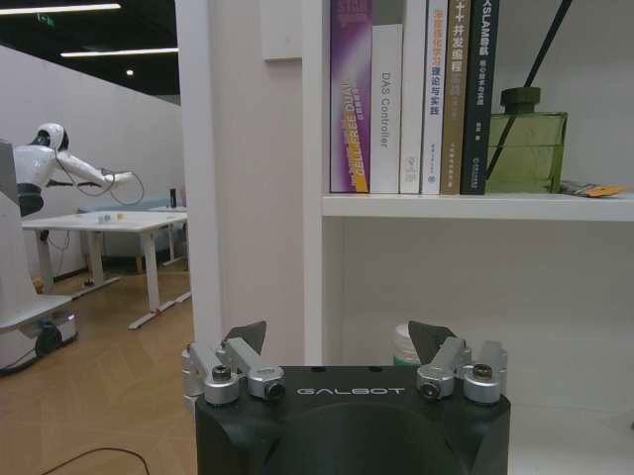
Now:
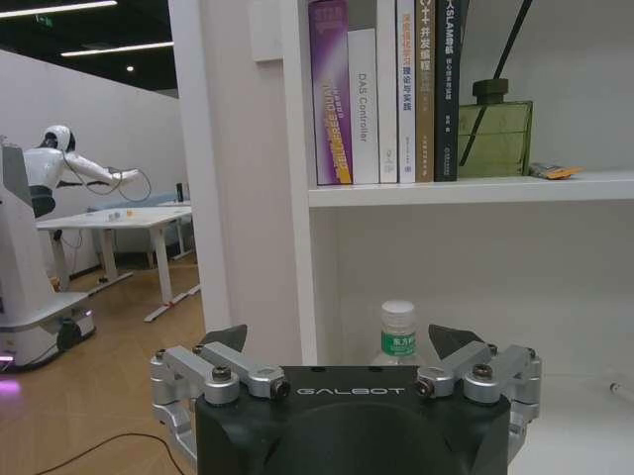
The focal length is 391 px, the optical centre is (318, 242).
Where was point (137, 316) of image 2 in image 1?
[121, 323]
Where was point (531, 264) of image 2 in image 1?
[548, 289]
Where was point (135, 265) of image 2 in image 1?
[122, 270]
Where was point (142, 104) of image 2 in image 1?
[139, 107]
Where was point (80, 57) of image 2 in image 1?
[80, 59]
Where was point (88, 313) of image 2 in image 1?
[71, 317]
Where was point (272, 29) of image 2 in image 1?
[285, 26]
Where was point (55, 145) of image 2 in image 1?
[48, 144]
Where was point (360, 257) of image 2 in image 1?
[366, 273]
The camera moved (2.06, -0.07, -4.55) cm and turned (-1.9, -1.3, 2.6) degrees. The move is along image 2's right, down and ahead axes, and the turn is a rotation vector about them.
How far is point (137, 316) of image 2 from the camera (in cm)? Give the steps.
In image 1: (121, 323)
Lens distortion: small
With the camera's turn undone = (121, 323) rotated by (1.9, 1.3, -2.6) degrees = (137, 317)
Disparity in y = 317 - 316 = 1 px, too small to triangulate
Estimated depth ≈ 294.1 cm
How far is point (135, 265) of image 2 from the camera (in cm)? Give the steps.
In image 1: (122, 270)
Lens distortion: small
With the camera's turn undone = (122, 270) rotated by (1.9, 1.3, -2.6) degrees = (135, 265)
Disparity in x = 135 - 135 = 0 px, too small to triangulate
Estimated depth ≈ 430.4 cm
